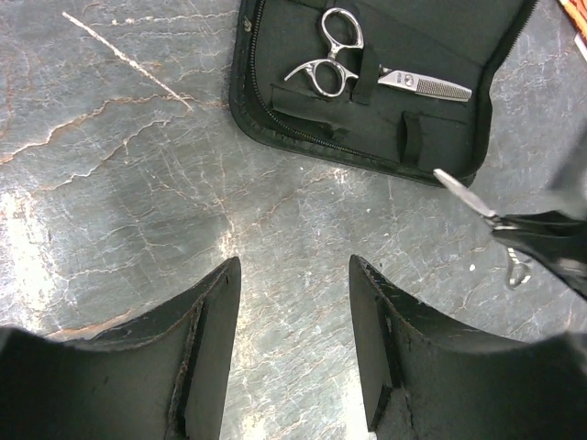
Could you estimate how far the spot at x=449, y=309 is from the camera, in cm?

31.9 cm.

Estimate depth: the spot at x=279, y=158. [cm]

Close to 22.4 cm.

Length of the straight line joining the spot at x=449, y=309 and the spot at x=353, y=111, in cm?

My estimate is 19.9 cm.

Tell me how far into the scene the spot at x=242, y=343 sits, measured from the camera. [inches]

Looks like 8.9 in.

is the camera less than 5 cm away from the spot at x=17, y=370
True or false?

True

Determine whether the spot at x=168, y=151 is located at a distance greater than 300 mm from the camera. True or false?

False

